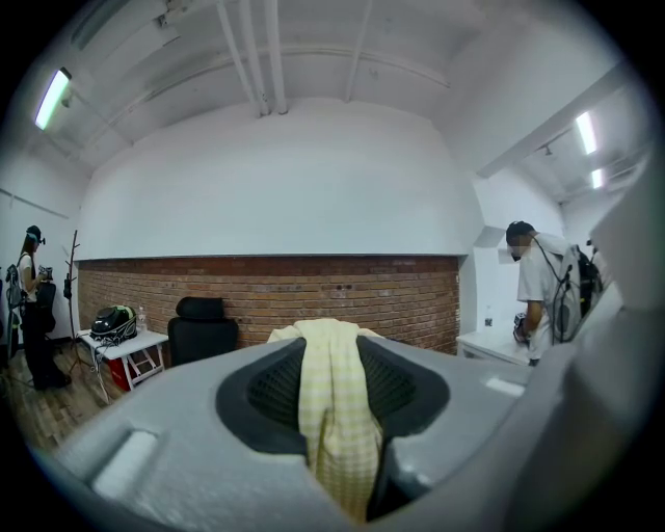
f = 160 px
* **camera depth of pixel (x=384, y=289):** 115.9 centimeters
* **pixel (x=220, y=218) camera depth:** 96.8 centimeters
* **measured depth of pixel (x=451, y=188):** 120.3 centimeters
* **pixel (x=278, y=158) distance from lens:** 105.3 centimeters
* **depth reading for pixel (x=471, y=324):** 109.3 centimeters
